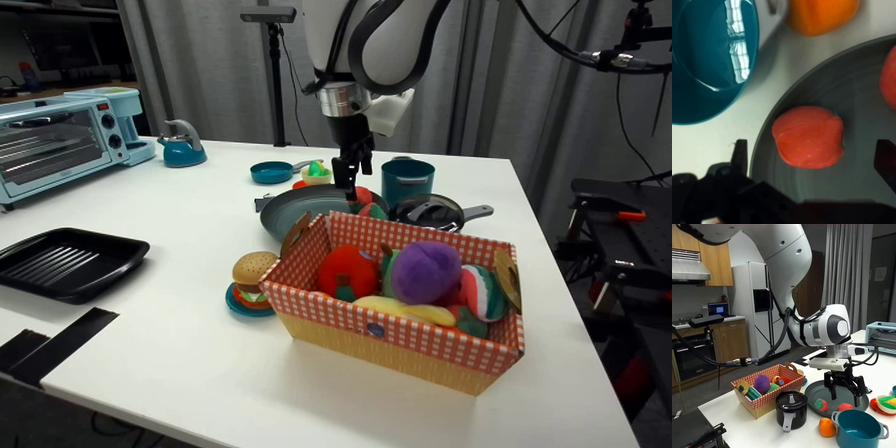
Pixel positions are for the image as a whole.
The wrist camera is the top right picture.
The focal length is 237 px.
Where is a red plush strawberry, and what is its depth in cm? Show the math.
Position in the image: (808, 137)
Opposite edges: (773, 137), (842, 137)
Apparent size = 842 - 773 = 69 px
Physical size ≈ 4.9 cm
Distance = focal length · physical size / apparent size = 237 · 4.9 / 69 = 16.8 cm
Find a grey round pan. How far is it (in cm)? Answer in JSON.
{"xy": [857, 171], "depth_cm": 21.4}
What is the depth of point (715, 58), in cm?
22.0
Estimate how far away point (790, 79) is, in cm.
21.5
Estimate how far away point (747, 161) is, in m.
0.142
